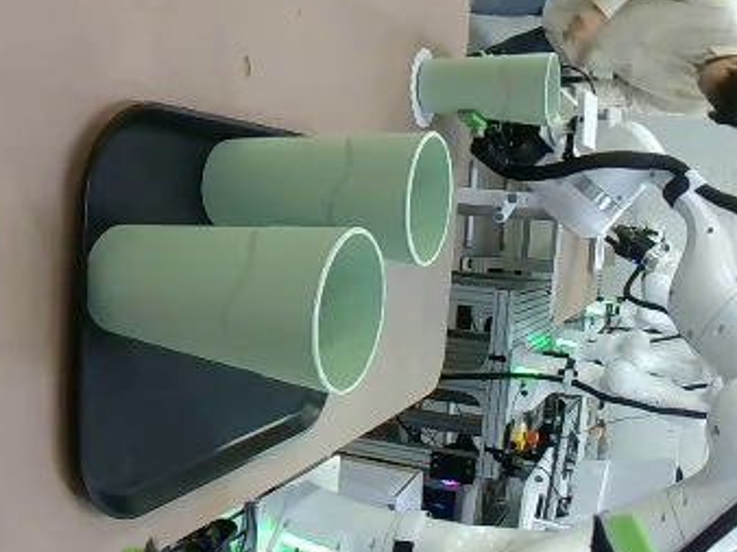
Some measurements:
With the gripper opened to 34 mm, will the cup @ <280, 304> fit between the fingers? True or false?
false
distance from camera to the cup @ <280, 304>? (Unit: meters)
roughly 0.373 m
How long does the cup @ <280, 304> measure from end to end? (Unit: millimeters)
roughly 170 mm
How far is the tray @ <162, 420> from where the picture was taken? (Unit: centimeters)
roughly 52.3 cm
